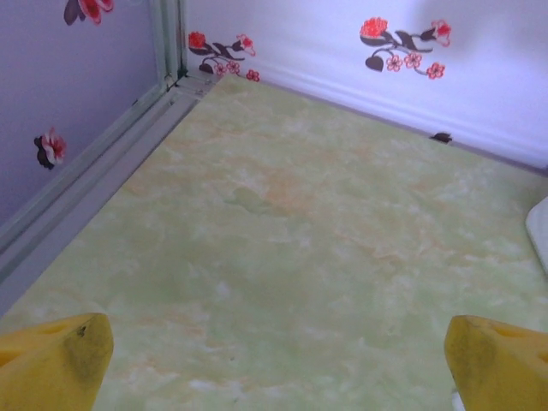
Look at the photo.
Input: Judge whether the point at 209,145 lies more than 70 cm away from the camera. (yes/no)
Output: no
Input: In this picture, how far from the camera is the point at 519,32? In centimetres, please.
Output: roughly 36.3 cm
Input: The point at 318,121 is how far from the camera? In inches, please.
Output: roughly 17.4 in
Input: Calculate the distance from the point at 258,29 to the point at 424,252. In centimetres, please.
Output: roughly 34.6 cm
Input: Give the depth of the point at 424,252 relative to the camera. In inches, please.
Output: roughly 12.9 in
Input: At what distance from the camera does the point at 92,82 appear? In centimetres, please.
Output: roughly 36.6 cm
